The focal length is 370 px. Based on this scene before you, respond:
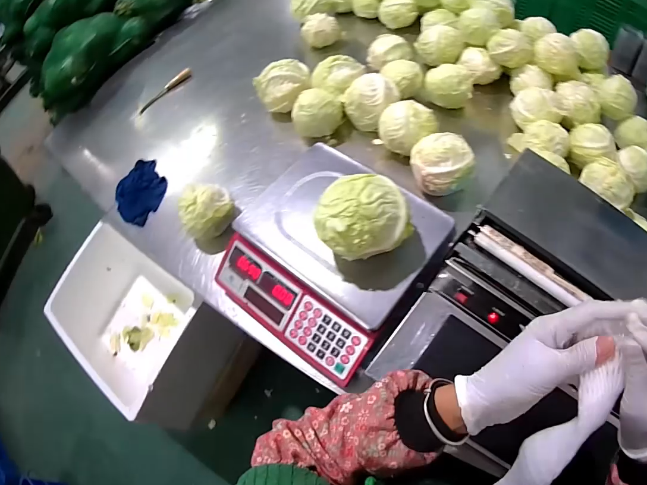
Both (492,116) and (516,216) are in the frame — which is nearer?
(516,216)

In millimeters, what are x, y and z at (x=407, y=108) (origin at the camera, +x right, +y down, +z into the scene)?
(155, -268, 674)

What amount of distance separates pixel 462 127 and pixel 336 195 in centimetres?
54.6

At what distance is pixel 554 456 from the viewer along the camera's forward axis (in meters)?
0.20

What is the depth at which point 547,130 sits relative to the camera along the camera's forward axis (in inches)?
24.71

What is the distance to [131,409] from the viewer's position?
2.457ft

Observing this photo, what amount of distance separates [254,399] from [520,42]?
1449 millimetres

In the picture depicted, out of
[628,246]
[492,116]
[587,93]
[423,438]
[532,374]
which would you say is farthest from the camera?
[492,116]

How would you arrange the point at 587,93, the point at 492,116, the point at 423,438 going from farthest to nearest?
the point at 492,116, the point at 587,93, the point at 423,438

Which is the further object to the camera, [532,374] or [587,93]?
[587,93]

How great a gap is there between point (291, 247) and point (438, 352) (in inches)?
10.43

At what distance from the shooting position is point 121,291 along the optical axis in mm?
1337

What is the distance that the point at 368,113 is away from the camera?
0.73 metres

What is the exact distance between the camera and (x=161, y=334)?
1.14 m

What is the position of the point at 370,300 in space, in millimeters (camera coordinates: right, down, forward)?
(65, 79, 496)

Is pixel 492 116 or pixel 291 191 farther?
pixel 492 116

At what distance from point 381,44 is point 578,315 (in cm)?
83.5

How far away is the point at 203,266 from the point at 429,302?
0.44m

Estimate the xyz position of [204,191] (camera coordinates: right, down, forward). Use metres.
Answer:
(-0.228, -0.097, 0.661)

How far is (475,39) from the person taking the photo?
0.75 meters

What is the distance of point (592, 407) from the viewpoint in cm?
18.5

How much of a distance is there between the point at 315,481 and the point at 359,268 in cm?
31.0

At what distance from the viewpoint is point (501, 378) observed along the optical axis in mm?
225
